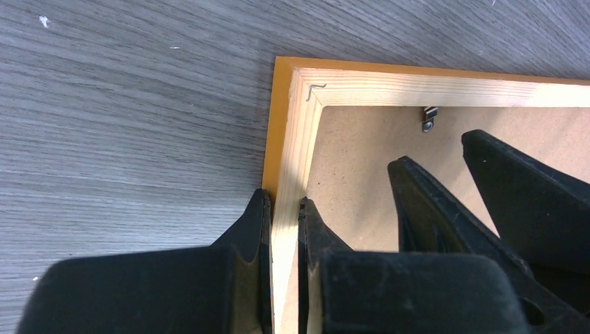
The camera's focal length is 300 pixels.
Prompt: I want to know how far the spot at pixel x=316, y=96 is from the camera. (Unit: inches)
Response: 4.7 inches

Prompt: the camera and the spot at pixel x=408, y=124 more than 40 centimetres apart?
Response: no

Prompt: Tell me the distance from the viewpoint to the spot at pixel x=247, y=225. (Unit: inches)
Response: 3.9 inches

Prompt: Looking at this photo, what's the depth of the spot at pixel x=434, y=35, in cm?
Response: 14.8 centimetres

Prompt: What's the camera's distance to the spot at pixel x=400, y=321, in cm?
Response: 3.0 centimetres

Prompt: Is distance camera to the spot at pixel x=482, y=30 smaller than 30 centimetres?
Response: yes

